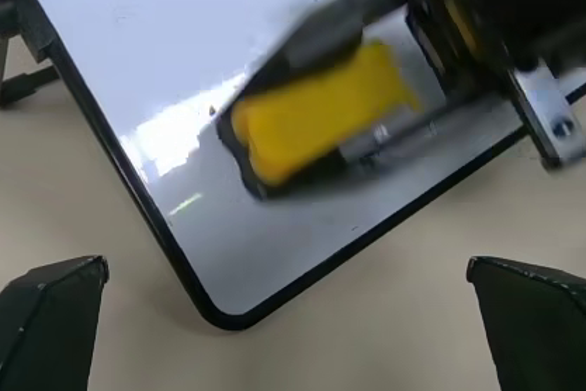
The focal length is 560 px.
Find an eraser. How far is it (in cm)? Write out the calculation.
Position in the image: (322, 114)
Endpoints: (247, 149), (399, 71)
Size in pixels = √((399 - 247)² + (149 - 71)²) = 171 px
Real size ≈ 5.4 cm
Distance from the camera = focal length × real size / size in pixels = 560 × 5.4 / 171 = 17.7 cm
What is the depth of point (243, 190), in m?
0.183
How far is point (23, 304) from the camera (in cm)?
7.3
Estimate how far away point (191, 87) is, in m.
0.181
